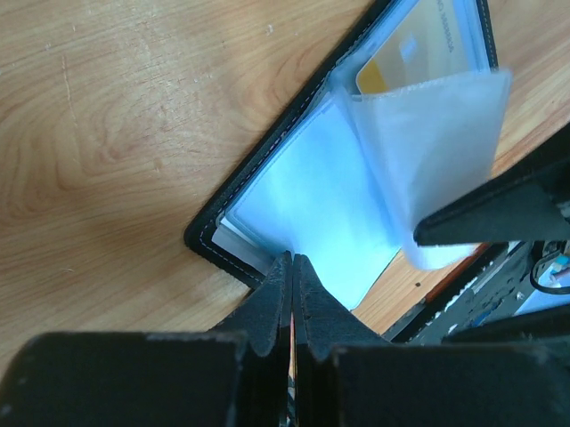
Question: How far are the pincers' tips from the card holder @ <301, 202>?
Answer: About 2.4 centimetres

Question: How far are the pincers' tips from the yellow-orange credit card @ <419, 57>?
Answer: About 9.5 centimetres

